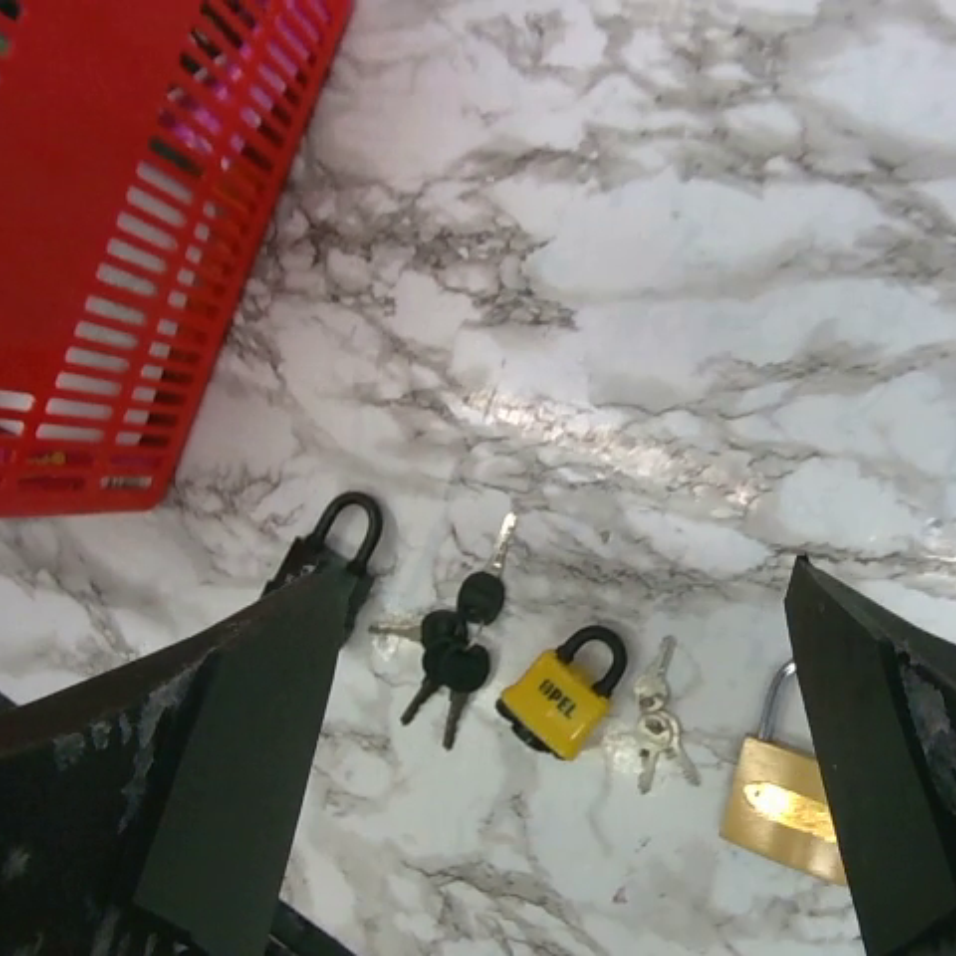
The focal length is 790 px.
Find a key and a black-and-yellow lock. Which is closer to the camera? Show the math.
Key: at (480, 598), depth ≈ 43.4 cm
Black-and-yellow lock: at (556, 708), depth ≈ 38.9 cm
Compare the depths: 38.9 < 43.4
Closer: black-and-yellow lock
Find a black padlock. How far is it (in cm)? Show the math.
Position in the image: (307, 556)
Edge pixels: (301, 538), (372, 574)
Apparent size = √((372 − 301)² + (574 − 538)²) = 80 px
Physical size ≈ 4.9 cm
Distance = focal length × physical size ÷ apparent size = 790 × 4.9 ÷ 80 = 48.4 cm
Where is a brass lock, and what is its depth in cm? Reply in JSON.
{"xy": [777, 817], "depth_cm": 36.1}
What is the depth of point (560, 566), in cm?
42.6
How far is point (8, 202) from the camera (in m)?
0.359
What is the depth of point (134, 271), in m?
0.433
